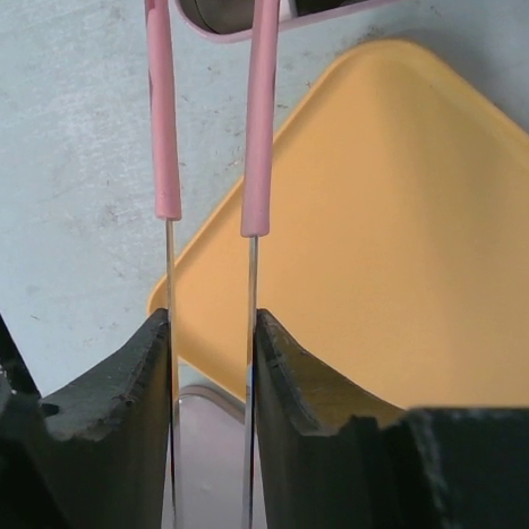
Question: How far must the jaws travel forward to reach the level of the yellow tray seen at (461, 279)? Measure in cm. Round it.
Answer: 8 cm

Question: gripper has to go right for the yellow tray? True or false?
Answer: True

